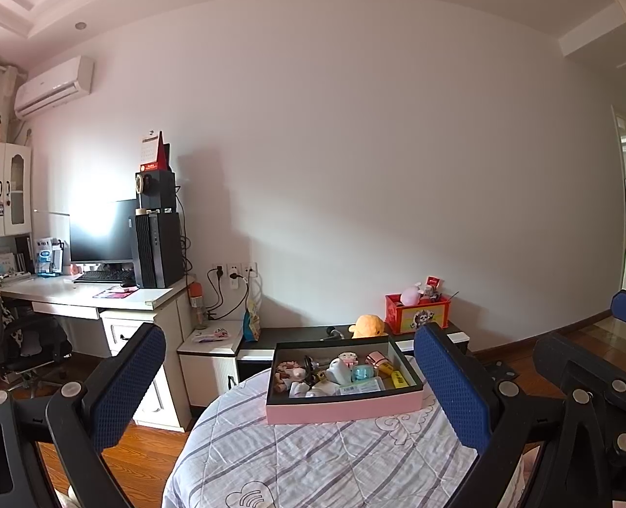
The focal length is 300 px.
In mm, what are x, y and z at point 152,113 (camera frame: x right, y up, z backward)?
(-993, 875, -1535)

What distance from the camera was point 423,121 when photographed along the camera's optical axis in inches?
63.91

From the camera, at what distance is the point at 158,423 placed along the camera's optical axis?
1218mm

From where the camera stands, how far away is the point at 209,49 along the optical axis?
4.928 ft

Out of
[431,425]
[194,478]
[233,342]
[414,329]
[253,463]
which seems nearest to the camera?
[194,478]

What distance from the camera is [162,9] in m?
1.386

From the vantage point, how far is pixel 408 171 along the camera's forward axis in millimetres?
1654

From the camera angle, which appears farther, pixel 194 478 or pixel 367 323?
pixel 367 323

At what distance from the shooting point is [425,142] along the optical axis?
1.639 meters

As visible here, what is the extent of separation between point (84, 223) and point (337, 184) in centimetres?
155.6

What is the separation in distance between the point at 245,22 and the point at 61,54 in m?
1.664

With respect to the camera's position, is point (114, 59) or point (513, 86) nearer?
point (114, 59)

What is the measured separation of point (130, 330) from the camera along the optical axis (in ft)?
3.696

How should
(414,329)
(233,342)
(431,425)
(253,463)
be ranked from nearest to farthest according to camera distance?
(253,463) < (431,425) < (233,342) < (414,329)

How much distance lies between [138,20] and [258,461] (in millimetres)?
2570

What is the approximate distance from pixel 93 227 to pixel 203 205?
72.3cm

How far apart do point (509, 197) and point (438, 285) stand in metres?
0.798

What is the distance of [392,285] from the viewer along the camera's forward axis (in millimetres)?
1724

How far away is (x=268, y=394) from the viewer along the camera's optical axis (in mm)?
495

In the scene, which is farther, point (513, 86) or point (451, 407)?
point (513, 86)

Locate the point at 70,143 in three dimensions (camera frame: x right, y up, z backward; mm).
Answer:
(-1720, 779, -1516)

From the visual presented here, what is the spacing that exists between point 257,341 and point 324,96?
143.2 centimetres

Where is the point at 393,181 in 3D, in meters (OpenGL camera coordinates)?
(0.466, 0.414, -1.656)
